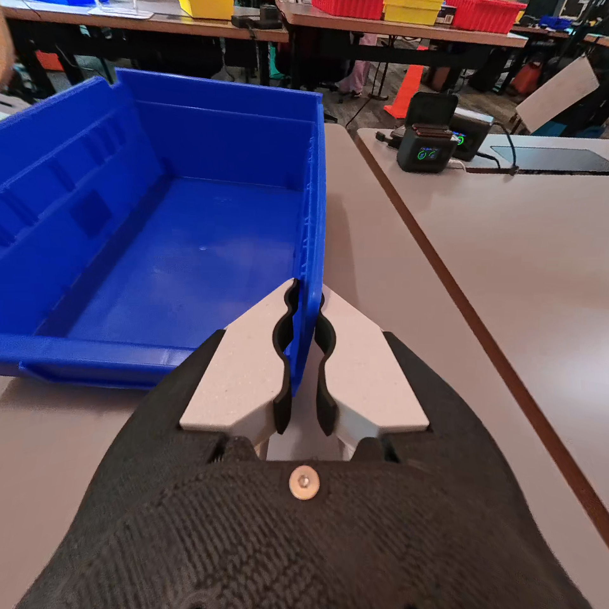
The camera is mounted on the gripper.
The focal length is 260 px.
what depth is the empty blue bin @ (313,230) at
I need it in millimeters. 142 mm.
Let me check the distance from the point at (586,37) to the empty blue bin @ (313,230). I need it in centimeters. 334.4 cm.
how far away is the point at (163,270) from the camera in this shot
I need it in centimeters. 23.7 cm.
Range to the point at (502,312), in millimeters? 251 mm.
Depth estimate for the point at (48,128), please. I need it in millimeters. 195 mm.
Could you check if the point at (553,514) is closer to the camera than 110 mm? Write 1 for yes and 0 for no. 0
